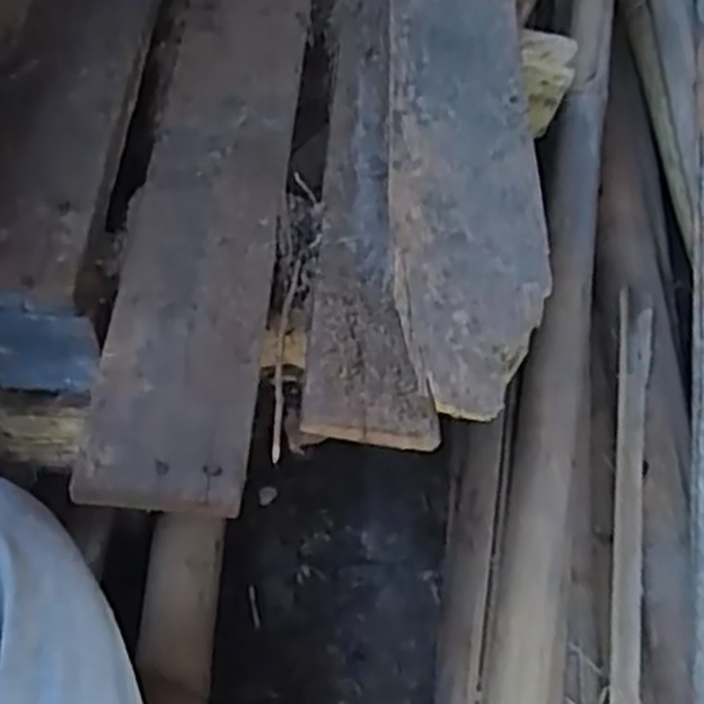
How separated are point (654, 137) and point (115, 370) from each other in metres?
0.705

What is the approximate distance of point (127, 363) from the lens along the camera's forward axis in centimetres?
44.8

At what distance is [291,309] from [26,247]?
144mm

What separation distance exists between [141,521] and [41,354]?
32.6cm

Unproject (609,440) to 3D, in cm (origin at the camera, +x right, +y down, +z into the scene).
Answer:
(21.8, 7.7, 81.9)

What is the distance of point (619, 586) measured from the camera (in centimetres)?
71.4

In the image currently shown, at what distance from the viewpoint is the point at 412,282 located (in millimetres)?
483

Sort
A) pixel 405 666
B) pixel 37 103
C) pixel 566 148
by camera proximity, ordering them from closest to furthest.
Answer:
pixel 37 103, pixel 566 148, pixel 405 666

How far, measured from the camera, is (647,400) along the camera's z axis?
2.588ft

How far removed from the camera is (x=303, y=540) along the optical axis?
0.906m

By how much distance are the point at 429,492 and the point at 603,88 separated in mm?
401

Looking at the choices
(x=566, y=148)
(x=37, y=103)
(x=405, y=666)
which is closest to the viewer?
(x=37, y=103)

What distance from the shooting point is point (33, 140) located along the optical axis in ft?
1.667

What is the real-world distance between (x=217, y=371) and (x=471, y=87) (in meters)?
0.250

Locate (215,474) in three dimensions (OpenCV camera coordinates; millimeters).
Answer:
(-64, 57, 424)

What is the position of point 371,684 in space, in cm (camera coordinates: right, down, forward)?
(1.5, 30.1, 83.5)

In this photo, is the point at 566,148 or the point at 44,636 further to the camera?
the point at 566,148

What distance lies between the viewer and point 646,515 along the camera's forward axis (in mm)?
737

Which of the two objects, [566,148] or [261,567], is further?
[261,567]

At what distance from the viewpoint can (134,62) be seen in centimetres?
54.4

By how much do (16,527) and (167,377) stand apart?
0.101 m

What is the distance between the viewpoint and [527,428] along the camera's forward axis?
0.642 metres
